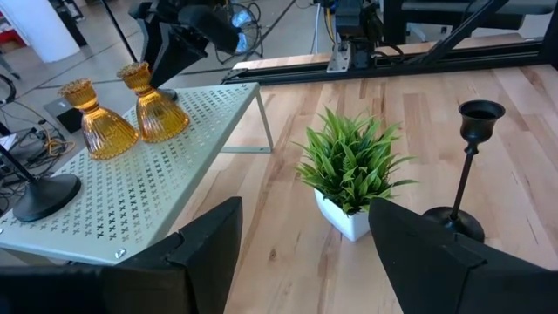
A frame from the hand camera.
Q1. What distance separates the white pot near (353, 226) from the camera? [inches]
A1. About 12.6 inches

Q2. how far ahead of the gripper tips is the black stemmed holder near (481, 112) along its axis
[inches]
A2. About 5.6 inches

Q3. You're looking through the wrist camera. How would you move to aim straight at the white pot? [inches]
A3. 2.8 inches right / 4.9 inches down

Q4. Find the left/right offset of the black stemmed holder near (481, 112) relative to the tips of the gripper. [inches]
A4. 6.3 inches right

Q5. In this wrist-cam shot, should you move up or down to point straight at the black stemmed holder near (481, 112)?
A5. Up

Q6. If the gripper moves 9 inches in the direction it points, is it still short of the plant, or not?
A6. No

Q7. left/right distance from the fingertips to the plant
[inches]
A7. 2.1 inches right

